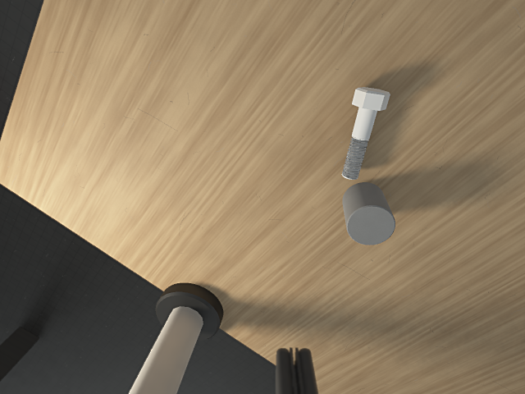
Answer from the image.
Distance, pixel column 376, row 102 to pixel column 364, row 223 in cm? Around 10cm
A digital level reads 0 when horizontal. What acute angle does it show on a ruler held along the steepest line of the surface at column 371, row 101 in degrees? Around 0°
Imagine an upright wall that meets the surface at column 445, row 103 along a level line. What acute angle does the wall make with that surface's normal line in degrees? Around 0°
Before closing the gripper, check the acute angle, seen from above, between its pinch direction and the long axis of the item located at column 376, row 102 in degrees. Around 84°
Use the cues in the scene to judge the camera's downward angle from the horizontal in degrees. Around 62°
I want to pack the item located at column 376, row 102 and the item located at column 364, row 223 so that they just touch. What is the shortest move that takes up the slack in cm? Around 1cm
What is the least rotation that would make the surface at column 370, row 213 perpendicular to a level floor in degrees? Around 90°
